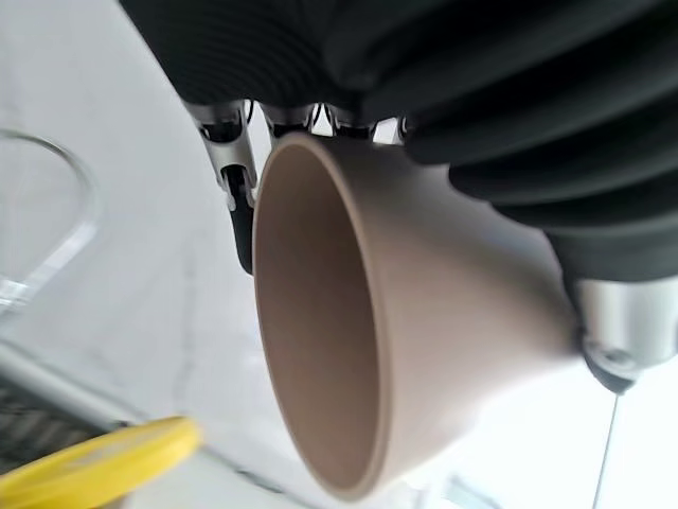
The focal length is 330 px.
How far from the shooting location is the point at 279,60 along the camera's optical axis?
6.2 cm

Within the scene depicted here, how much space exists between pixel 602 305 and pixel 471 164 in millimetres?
41

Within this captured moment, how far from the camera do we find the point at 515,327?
0.075m

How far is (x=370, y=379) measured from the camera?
0.132 meters

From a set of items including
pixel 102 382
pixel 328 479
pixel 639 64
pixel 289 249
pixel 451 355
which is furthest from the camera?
pixel 102 382

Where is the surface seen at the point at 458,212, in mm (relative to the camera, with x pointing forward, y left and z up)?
(78, -27, 14)

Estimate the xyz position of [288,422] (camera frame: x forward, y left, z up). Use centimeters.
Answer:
(12.6, 2.1, -5.7)

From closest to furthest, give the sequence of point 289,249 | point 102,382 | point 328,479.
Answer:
point 328,479, point 289,249, point 102,382

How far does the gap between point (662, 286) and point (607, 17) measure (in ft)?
0.161

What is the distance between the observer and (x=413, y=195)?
76 mm

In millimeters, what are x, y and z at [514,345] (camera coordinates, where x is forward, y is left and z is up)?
(75, -38, -16)

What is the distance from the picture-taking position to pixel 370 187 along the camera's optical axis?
0.073 meters

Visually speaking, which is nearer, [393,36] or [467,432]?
[393,36]

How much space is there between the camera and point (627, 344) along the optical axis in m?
0.072

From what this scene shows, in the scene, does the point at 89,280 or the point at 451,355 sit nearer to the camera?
the point at 451,355

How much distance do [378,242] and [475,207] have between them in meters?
0.029

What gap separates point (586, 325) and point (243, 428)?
0.713 meters

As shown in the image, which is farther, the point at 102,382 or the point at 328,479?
the point at 102,382

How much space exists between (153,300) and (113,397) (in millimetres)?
183

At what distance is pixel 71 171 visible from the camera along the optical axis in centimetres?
65.6

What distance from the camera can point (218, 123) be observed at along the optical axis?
0.096 m

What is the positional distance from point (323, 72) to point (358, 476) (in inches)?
3.81

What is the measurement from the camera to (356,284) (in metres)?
0.146
